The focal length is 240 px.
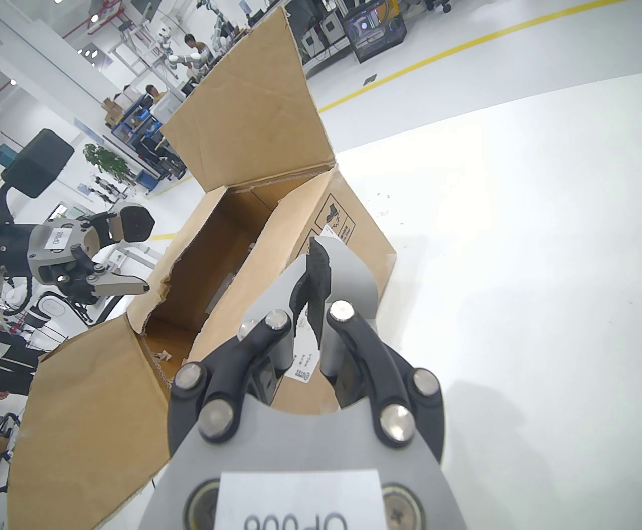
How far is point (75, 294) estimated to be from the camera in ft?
0.74

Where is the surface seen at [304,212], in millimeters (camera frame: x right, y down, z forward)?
(-8, -39, 206)

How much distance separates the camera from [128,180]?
199.49 inches

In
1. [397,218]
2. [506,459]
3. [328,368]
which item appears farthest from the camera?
[397,218]

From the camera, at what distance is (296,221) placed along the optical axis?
0.21 meters

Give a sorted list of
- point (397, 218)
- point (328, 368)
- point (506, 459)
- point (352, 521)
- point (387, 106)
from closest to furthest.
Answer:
point (352, 521)
point (328, 368)
point (506, 459)
point (397, 218)
point (387, 106)

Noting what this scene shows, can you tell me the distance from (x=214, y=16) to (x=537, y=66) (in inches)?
222.39

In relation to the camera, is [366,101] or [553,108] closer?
[553,108]

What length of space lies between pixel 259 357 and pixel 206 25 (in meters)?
6.54

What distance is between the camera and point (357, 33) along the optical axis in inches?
86.42

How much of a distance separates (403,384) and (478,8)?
2.86 meters

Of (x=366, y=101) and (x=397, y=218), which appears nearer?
(x=397, y=218)

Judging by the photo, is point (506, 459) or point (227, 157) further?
point (227, 157)

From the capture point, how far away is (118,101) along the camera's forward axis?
451.8cm

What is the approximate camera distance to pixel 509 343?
20.2 cm

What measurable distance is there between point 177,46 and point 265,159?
21.200 feet

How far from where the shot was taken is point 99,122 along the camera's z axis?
4.54m

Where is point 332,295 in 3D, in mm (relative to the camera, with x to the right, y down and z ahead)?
(7, 15, 94)

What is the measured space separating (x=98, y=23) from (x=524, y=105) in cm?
765.7

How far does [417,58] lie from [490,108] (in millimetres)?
2060

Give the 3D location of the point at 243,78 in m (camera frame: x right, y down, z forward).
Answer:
(-0.061, -0.155, 0.201)

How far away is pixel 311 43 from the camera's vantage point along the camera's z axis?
2.76 m

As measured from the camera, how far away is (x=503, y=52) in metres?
1.27
